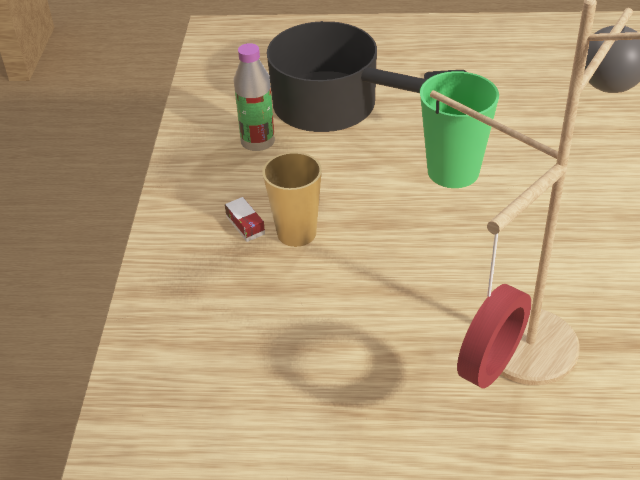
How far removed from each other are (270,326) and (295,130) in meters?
0.403

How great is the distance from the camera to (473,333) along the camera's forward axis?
3.002 ft

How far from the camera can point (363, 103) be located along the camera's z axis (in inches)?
57.57

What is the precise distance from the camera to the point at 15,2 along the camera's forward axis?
3.127 m

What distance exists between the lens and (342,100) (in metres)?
1.431

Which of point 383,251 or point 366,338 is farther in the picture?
point 383,251

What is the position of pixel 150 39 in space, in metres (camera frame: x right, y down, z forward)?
(-0.611, -0.723, 3.429)

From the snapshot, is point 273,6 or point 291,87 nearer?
point 291,87

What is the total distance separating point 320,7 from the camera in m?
3.549

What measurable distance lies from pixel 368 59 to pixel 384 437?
68.2 centimetres

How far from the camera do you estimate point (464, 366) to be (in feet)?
3.051

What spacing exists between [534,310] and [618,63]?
1.001 ft

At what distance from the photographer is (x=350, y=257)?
4.148 ft

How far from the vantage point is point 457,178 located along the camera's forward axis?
1.076m

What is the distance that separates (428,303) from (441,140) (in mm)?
248

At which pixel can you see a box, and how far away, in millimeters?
(245, 219), 1289 millimeters

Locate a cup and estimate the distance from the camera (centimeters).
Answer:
(294, 202), 121.7 centimeters

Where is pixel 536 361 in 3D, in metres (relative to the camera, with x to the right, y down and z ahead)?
(0.252, 0.141, 1.108)

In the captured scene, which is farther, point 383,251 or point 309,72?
point 309,72
